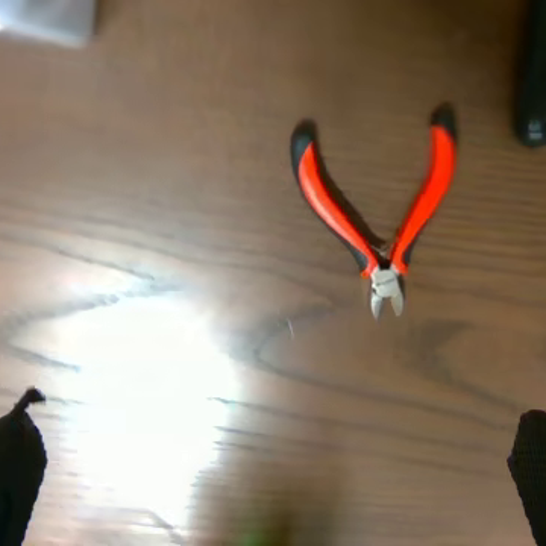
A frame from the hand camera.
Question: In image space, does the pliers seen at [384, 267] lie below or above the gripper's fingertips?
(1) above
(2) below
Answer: (1) above

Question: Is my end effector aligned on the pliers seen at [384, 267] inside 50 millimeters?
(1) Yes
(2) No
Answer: (2) No

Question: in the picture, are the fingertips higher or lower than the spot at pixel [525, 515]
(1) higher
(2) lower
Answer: (1) higher

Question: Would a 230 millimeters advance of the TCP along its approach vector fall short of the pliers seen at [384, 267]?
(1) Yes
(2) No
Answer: (2) No

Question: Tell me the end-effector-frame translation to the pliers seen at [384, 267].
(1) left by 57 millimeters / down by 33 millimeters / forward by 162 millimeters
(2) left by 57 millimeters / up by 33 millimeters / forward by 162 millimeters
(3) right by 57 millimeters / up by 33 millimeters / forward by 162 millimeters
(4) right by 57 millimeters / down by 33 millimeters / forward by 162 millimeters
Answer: (4) right by 57 millimeters / down by 33 millimeters / forward by 162 millimeters

